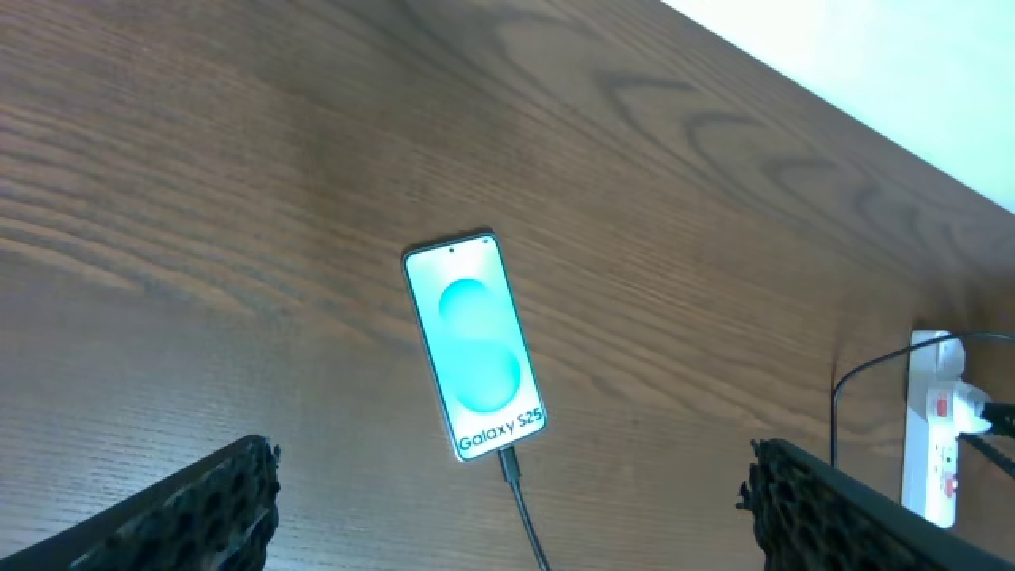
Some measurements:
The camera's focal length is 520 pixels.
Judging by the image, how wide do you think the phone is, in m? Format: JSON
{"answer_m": 0.07}

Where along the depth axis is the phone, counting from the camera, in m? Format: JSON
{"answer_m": 0.35}

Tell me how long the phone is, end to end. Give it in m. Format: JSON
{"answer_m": 0.15}

